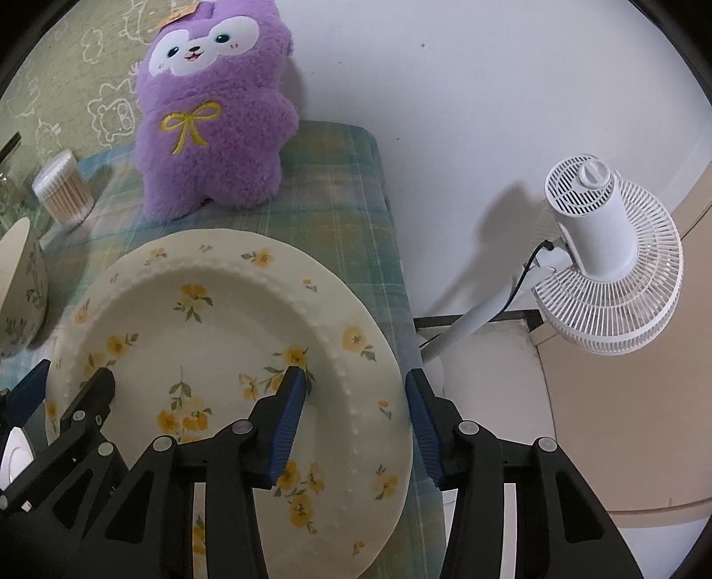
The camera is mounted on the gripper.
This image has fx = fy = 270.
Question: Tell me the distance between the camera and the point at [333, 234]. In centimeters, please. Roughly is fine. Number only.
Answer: 19

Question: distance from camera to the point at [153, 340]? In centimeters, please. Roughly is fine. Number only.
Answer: 12

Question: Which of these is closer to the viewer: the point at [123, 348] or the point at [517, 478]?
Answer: point at [517, 478]

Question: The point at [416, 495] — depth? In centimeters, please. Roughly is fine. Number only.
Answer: 12

